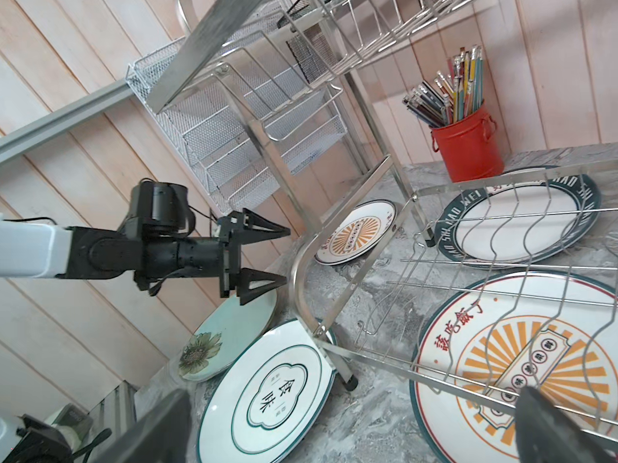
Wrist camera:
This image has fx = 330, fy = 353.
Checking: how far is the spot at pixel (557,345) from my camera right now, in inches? Roughly 10.5 inches
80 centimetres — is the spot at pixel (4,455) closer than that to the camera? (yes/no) Yes
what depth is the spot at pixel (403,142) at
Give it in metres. Roughly 0.790 metres
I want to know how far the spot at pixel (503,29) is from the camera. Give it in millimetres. Roughly 472 millimetres
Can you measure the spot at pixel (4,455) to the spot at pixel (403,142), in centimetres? Roughly 78.4 centimetres
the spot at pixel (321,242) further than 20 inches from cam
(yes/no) No
